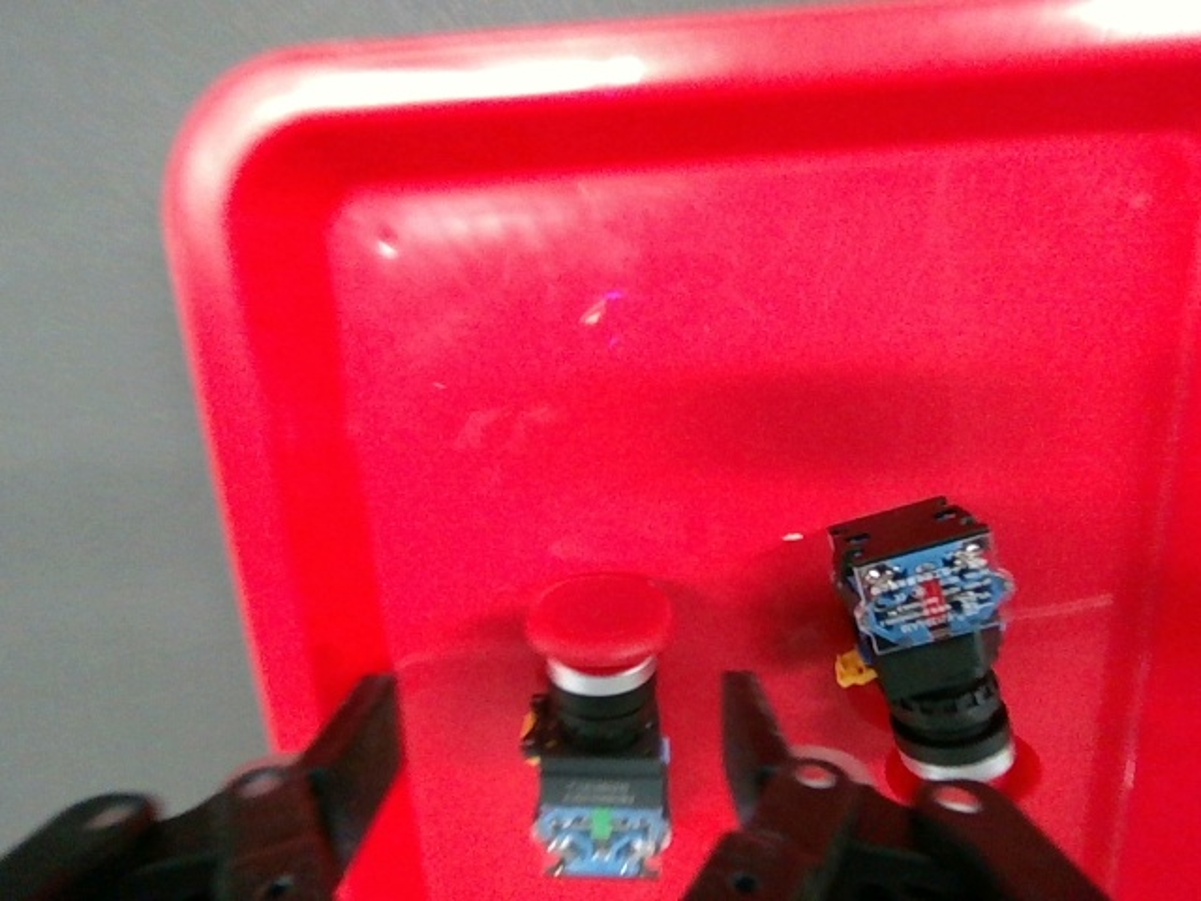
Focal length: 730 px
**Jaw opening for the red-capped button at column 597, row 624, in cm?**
roughly 3.8 cm

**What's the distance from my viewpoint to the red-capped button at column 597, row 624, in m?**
roughly 0.191 m

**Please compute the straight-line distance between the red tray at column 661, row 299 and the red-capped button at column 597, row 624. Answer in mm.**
roughly 85 mm

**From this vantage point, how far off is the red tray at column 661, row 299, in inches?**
roughly 7.1 in

